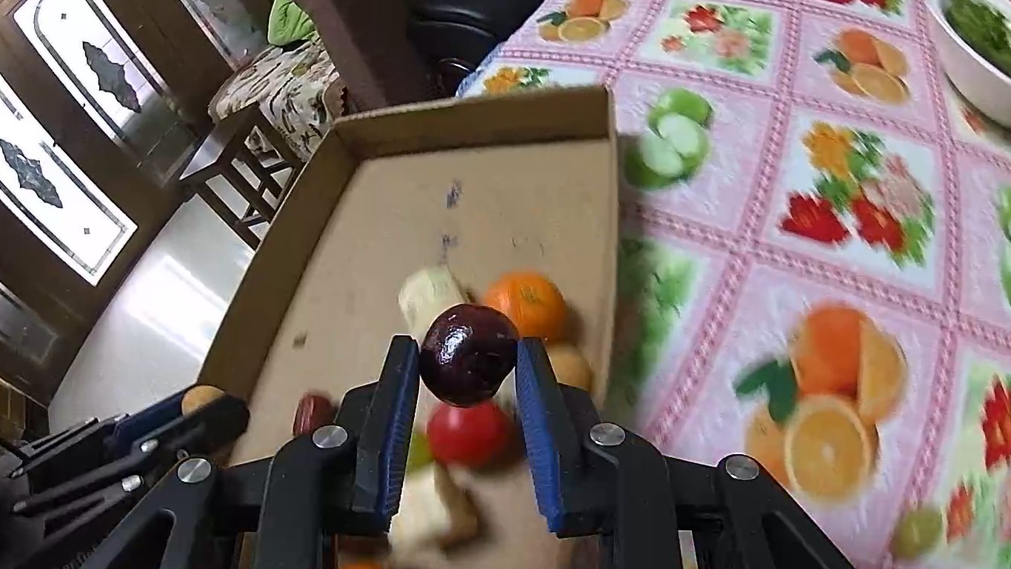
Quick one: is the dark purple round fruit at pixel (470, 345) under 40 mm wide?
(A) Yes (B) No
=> A
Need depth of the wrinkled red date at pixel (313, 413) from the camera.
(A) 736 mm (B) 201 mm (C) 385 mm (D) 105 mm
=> B
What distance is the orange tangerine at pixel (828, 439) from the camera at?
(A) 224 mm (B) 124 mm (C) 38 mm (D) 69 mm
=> B
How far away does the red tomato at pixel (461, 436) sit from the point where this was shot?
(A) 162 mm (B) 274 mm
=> A
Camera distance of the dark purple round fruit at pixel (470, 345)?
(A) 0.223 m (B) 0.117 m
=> B
